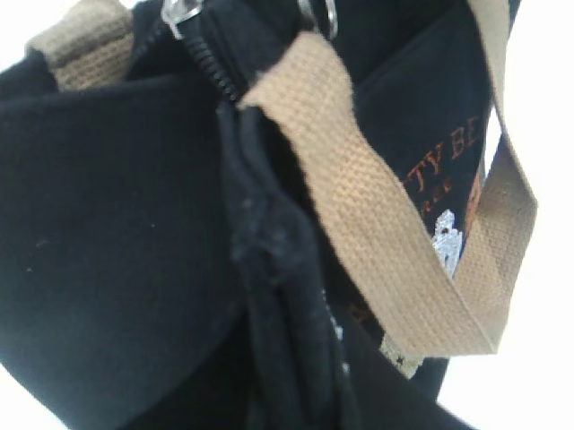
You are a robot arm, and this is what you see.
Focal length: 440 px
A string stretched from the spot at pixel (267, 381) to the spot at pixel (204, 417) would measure 0.5 inches.
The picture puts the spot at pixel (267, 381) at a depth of 2.9 inches.
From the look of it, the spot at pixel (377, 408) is 2.6 inches from the camera.
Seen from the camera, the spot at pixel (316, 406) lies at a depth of 2.8 inches.
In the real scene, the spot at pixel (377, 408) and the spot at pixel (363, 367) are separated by 0.4 inches, point to point.
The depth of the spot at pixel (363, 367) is 3.1 inches.
